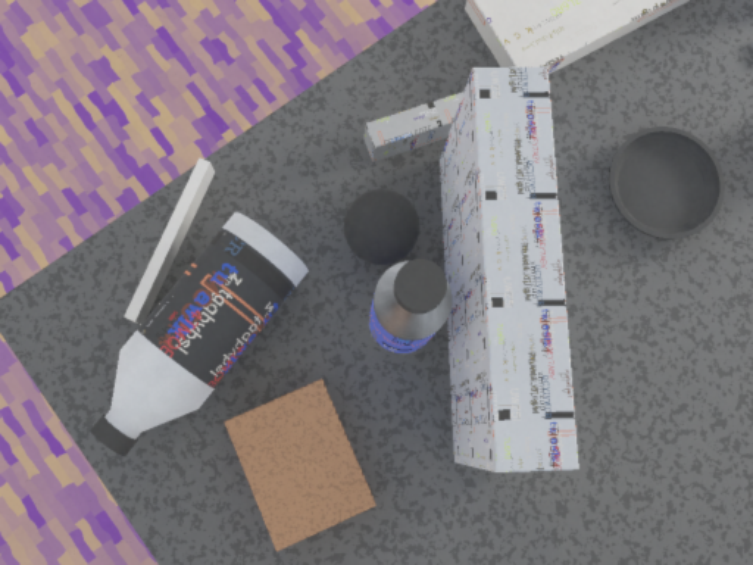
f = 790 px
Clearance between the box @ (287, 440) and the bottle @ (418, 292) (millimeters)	49
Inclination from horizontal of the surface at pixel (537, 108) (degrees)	0
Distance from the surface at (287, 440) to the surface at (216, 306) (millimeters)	108
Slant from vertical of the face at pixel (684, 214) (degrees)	88
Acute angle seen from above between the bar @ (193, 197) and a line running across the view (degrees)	68
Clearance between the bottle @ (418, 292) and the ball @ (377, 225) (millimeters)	17
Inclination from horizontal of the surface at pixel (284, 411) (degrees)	0
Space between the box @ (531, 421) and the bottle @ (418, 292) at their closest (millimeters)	11
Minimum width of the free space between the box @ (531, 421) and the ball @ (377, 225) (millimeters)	21
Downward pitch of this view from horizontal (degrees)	79
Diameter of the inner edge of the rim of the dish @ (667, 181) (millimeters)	84
